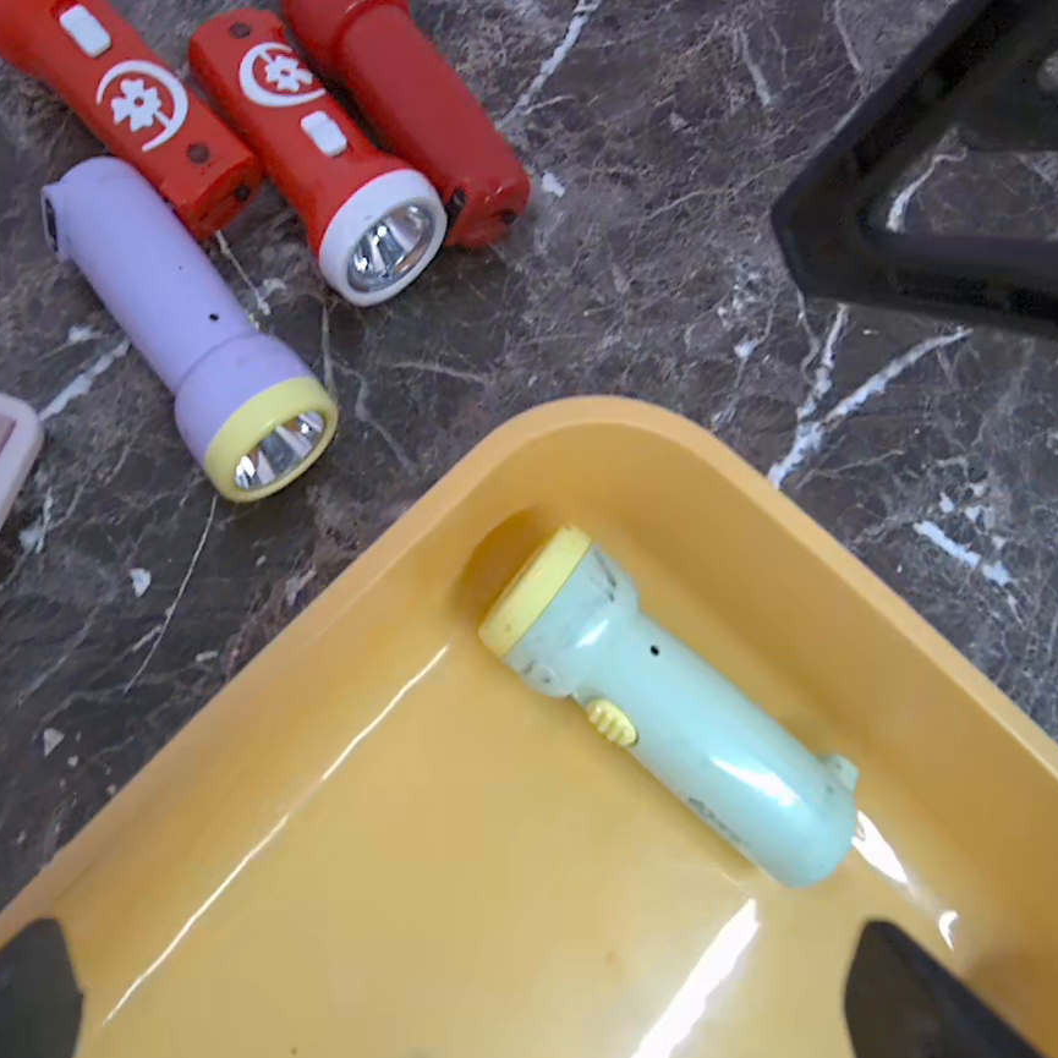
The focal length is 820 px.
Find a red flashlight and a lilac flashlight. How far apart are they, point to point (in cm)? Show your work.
Red flashlight: pixel (374, 53), depth ≈ 30.8 cm
Lilac flashlight: pixel (252, 404), depth ≈ 24.6 cm
Gap in the image plane ≈ 13.3 cm
Depth gap = 30.8 − 24.6 = 6.2 cm
Straight-line distance = √(gap in the image plane² + depth gap²) = √(13.3² + 6.2²) = 14.7 cm
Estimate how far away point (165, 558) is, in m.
0.274
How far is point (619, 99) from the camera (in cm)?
35.7
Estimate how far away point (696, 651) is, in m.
0.249
